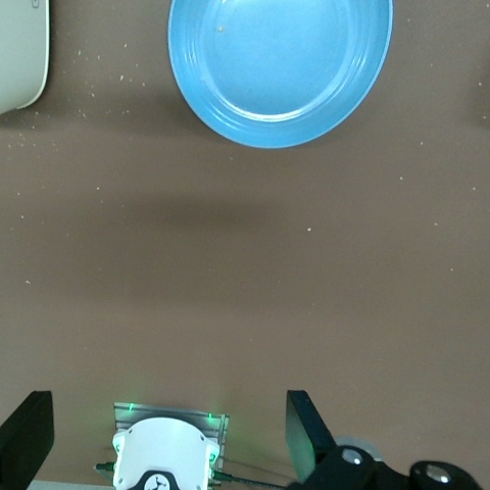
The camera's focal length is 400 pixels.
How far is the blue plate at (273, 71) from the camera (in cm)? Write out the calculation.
Physical size ≈ 18.9 cm
Edge pixels: (175, 74), (378, 74)
Apparent size = 378 - 175 = 203 px
Distance from the camera = focal length * physical size / apparent size = 400 * 18.9 / 203 = 37.2 cm
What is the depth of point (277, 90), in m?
0.392
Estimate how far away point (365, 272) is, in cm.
50.1
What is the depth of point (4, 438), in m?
0.115
